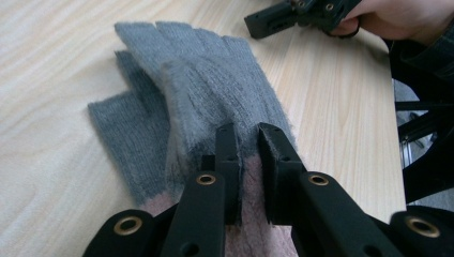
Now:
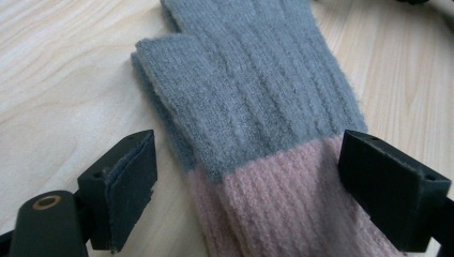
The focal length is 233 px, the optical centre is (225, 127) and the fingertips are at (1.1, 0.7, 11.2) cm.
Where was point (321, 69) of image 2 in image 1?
[258, 99]
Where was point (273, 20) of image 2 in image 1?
[220, 55]
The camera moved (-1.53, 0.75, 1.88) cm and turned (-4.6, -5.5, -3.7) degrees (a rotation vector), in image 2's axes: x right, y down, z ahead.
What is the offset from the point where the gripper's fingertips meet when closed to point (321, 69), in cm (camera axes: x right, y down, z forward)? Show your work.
Match in image 1: (258, 99)
Lens distortion: small
Without the rotation = (258, 99) rotated by (4.6, 5.5, 3.7) degrees = (284, 82)
Disparity in x = 284 - 321 = -37 px
Pixels from centre = 284 - 225 = 59 px
Depth = (focal length · move right - pixels from centre · move ahead) / disparity = (233 · (-1.53) - 59 · 1.88) / (-37) = (-356.49 - 110.92) / (-37) = -467.41 / (-37) = 12.6 cm
Right of the camera = (x - centre x) · depth / focal length = (321 - 225) · 12.6 / 233 = 5.2 cm
Down from the camera = (y - centre y) · depth / focal length = (69 - 127) · 12.6 / 233 = -3.1 cm
Offset = (right, down, depth) - fingertips = (5.2, -3.1, 12.6) - (1.1, 0.7, 11.2) = (4.1, -3.8, 1.4) cm
Between the fingers? no
